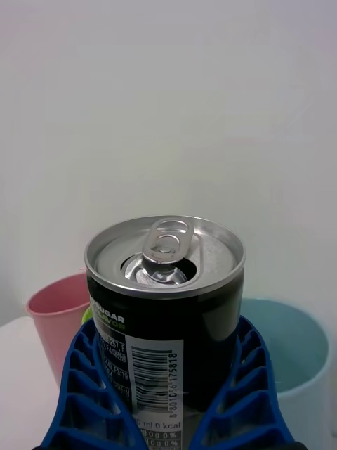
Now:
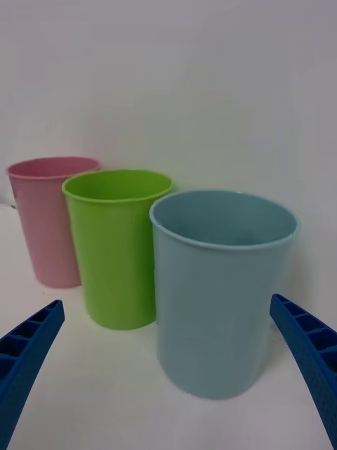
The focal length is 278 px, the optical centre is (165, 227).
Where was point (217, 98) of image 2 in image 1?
[216, 209]
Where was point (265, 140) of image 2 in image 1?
[271, 242]
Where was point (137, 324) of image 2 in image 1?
out of view
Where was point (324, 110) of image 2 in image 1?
[322, 211]
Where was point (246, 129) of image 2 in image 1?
[251, 233]
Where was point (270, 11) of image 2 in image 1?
[247, 135]
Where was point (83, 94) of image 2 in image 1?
[91, 214]
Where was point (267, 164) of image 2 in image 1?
[279, 263]
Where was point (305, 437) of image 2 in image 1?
out of view
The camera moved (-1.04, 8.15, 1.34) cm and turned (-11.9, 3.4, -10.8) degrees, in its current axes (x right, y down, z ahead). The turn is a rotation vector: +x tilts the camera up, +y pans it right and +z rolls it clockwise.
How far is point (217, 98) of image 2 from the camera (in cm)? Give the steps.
In image 1: (216, 209)
Lens distortion: small
Without the rotation = (216, 209) rotated by (11.9, -3.4, 10.8) degrees = (209, 159)
Parallax in y = 159 - 98 = 61 px
Pixels from centre = 159 - 227 = -68 px
Depth = (focal length * move down - pixels from centre * move ahead) / parallax = (278 * 8.15 - (-68) * 1.34) / 61 = (2265.7 - (-91.12)) / 61 = 2356.82 / 61 = 38.6 cm
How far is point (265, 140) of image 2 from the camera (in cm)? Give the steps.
In image 1: (271, 242)
Lens distortion: small
Without the rotation = (271, 242) rotated by (11.9, -3.4, 10.8) degrees = (254, 202)
Parallax in y = 202 - 140 = 62 px
Pixels from centre = 202 - 227 = -25 px
Depth = (focal length * move down - pixels from centre * move ahead) / parallax = (278 * 8.15 - (-25) * 1.34) / 62 = (2265.7 - (-33.5)) / 62 = 2299.2 / 62 = 37.1 cm
